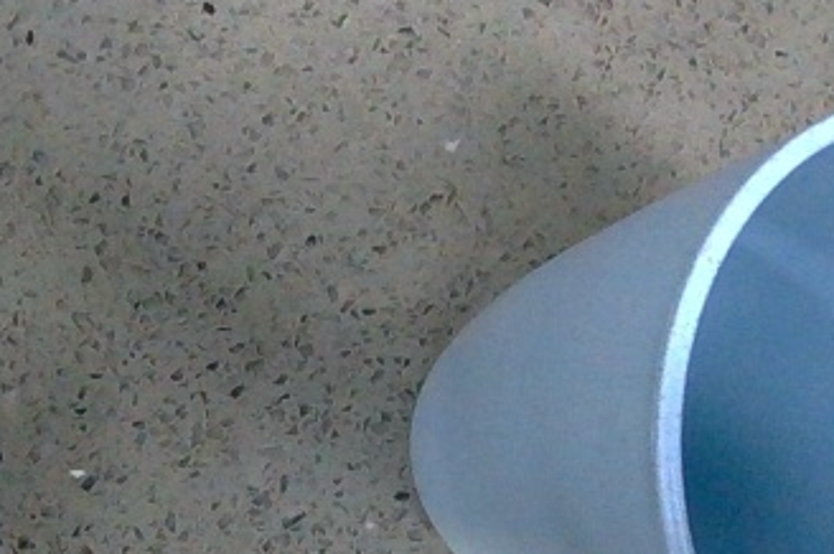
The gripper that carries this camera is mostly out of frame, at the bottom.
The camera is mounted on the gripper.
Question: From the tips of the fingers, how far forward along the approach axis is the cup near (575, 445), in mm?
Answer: Roughly 14mm ahead of the tips.

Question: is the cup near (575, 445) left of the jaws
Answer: no

